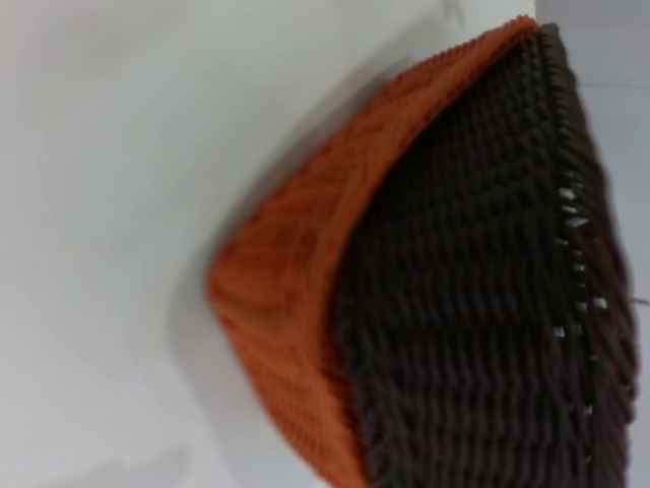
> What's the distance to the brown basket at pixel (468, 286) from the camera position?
220 mm.
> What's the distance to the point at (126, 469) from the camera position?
301 mm.
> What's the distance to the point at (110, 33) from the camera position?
252 mm.
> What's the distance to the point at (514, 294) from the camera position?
212 mm.
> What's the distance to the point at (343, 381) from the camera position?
259 mm.
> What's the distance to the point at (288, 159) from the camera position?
362 mm.
